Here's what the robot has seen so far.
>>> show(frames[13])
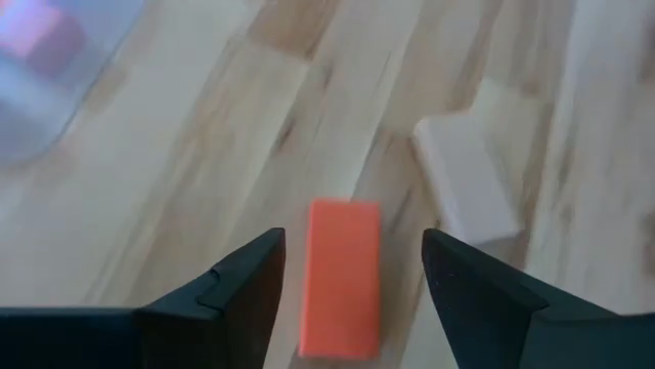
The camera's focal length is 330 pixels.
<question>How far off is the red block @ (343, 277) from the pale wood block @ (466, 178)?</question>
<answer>about 7.6 cm</answer>
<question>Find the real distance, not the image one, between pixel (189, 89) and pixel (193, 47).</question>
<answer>about 2.4 cm</answer>
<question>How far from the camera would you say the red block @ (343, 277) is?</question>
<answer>about 13.1 cm</answer>
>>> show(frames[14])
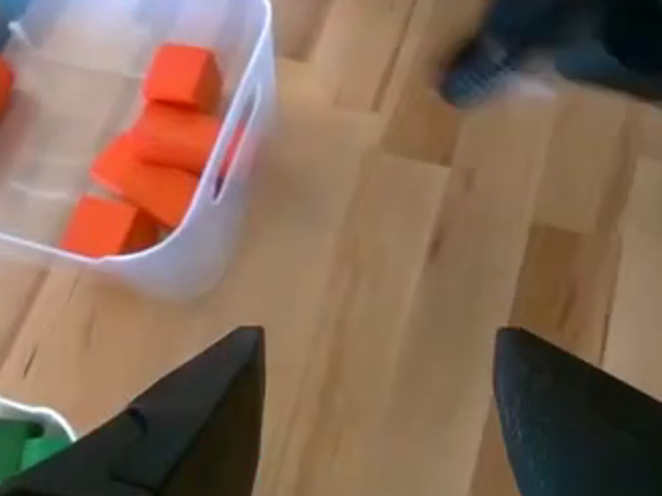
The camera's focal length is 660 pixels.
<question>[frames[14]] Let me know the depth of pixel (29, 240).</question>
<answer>about 33.2 cm</answer>
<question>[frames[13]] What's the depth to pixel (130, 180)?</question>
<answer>about 14.6 cm</answer>
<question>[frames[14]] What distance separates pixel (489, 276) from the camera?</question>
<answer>about 30.4 cm</answer>
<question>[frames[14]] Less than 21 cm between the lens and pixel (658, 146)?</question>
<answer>no</answer>
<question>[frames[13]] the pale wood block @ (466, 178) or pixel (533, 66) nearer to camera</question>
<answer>the pale wood block @ (466, 178)</answer>
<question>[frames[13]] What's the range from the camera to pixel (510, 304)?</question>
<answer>about 6.6 cm</answer>
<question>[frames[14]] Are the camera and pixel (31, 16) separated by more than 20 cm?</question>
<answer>yes</answer>
